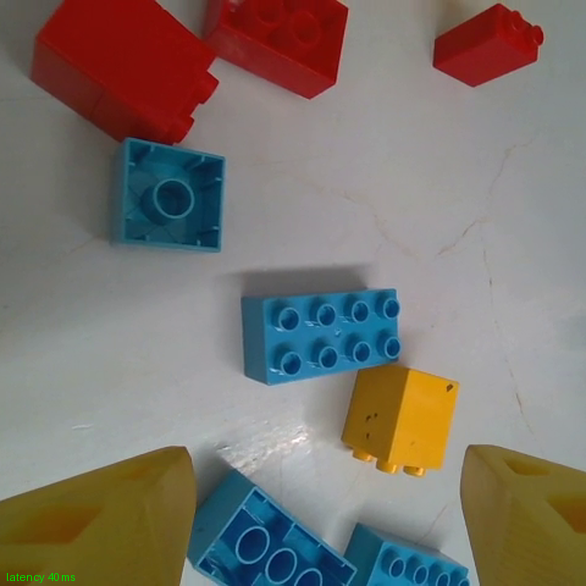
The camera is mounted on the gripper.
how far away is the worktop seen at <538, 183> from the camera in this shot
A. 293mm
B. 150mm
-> A.
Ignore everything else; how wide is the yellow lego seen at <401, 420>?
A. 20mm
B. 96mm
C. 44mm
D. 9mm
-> C.
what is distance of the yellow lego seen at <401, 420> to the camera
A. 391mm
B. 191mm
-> B.
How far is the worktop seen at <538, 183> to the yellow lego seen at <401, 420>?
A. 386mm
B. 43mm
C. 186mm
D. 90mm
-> C.
